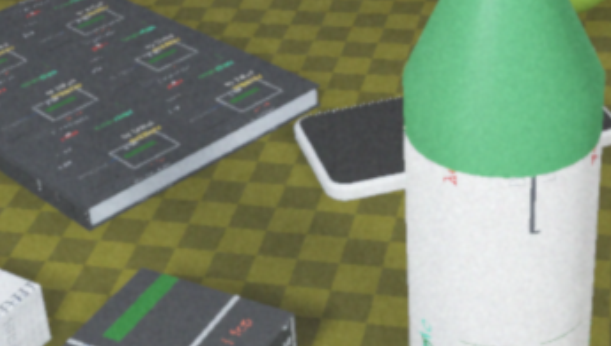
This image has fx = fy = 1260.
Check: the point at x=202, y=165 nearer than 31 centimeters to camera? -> nope
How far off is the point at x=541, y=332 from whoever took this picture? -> 42 centimeters
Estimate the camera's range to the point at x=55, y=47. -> 70 centimeters
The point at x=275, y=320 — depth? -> 47 centimeters
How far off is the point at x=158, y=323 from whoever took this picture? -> 47 centimeters
